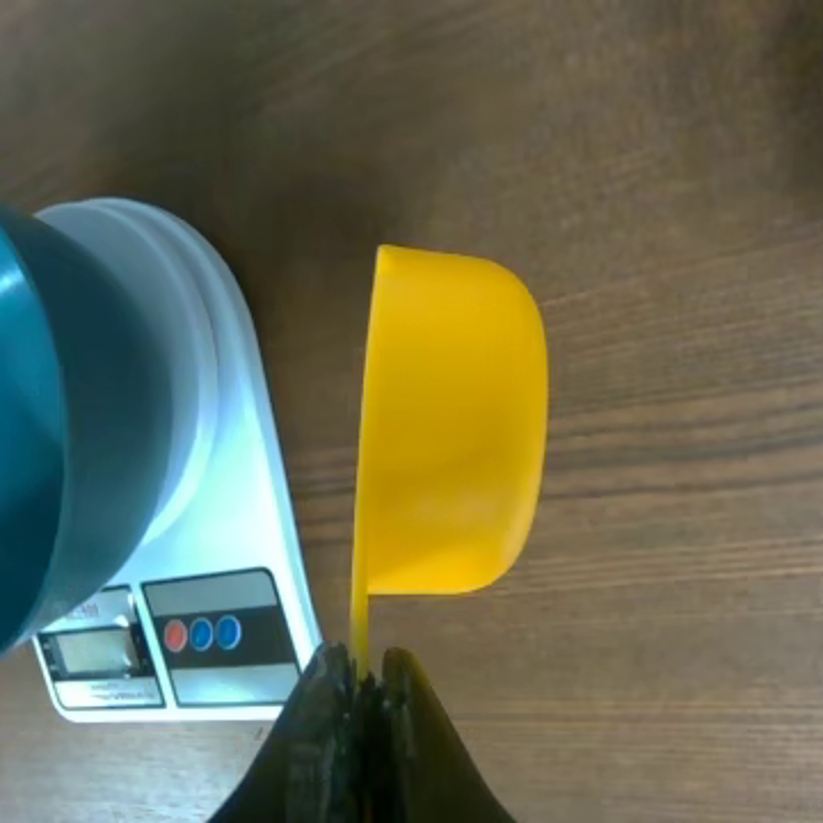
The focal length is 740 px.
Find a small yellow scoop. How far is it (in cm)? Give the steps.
Position in the image: (456, 389)
Edge pixels: (361, 460), (541, 472)
Apparent span = √((541 - 361)² + (472 - 460)²) = 180 px
True span ≈ 2.8 cm
Depth = focal length × true span / apparent span = 740 × 2.8 / 180 = 11.5 cm
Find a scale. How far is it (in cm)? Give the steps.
Position in the image: (186, 648)
Edge pixels: (176, 218), (176, 718)
Apparent span = 718 - 218 = 500 px
True span ≈ 20.9 cm
Depth = focal length × true span / apparent span = 740 × 20.9 / 500 = 30.9 cm
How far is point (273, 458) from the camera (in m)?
0.285
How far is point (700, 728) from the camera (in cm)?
23.4
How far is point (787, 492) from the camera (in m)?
0.220
